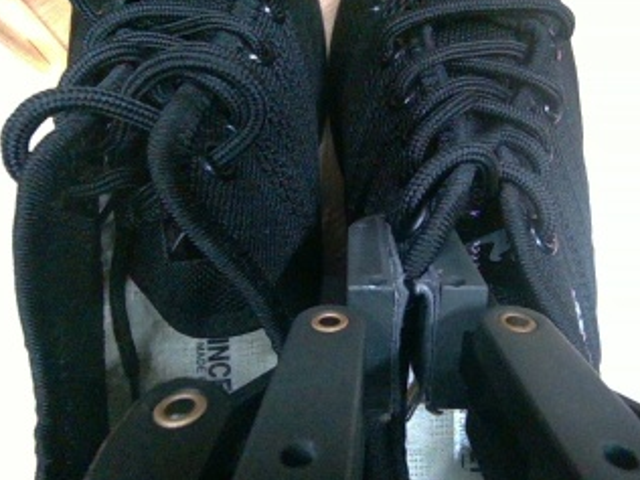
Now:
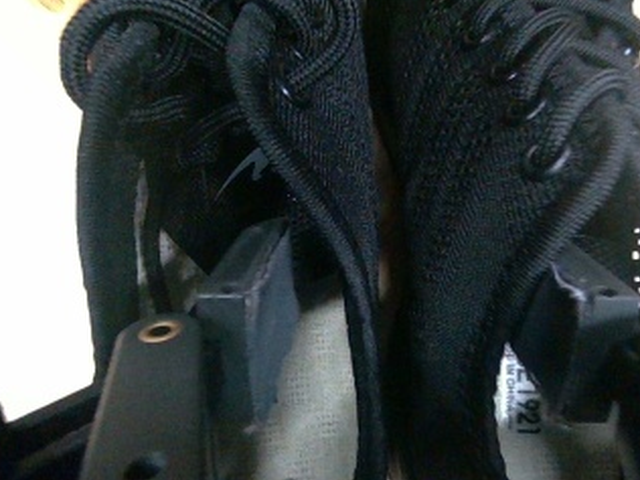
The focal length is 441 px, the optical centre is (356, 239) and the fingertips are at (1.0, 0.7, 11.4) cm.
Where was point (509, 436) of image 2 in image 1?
[463, 473]
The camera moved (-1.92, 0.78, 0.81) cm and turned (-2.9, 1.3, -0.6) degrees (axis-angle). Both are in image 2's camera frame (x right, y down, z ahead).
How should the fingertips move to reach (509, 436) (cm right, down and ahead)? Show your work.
Match in image 1: (463, 473)
Lens distortion: small
With the camera's turn undone = (463, 473) rotated by (2.9, -1.3, 0.6) degrees = (448, 445)
Disparity in x = 448 − 509 = -61 px
Pixels from centre = 448 − 356 = 92 px
Depth = (focal length × move right − pixels from centre × move ahead) / disparity = (441 × (-1.92) − 92 × 0.81) / (-61) = (-846.72 − 74.52) / (-61) = -921.24 / (-61) = 15.1 cm
Right of the camera = (x − centre x) × depth / focal length = (509 − 356) × 15.1 / 441 = 5.2 cm
Down from the camera = (y − centre y) × depth / focal length = (436 − 239) × 15.1 / 441 = 6.7 cm
Offset = (right, down, depth) − fingertips = (5.2, 6.7, 15.1) − (1.0, 0.7, 11.4) = (4.2, 6.0, 3.7) cm
Between the fingers? no
